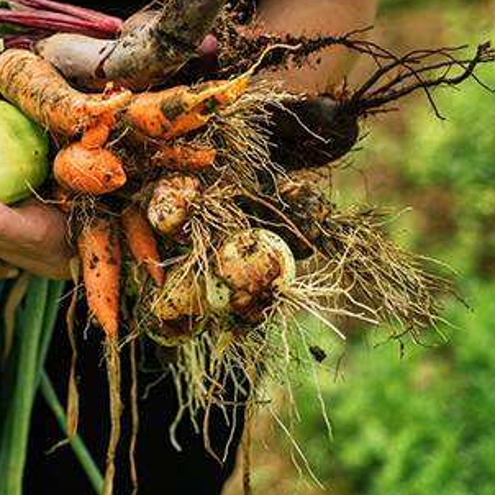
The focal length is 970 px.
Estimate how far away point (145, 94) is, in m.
0.58
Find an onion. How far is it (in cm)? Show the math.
Position in the image: (249, 277)
Opposite edges: (227, 325), (272, 233)
Size in pixels = sqrt((272 - 227)^2 + (325 - 233)^2) = 102 px
Real size: about 6.0 cm
Depth = focal length * real size / size in pixels = 970 * 6.0 / 102 = 57.1 cm
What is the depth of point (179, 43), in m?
0.56
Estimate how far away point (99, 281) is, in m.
0.59
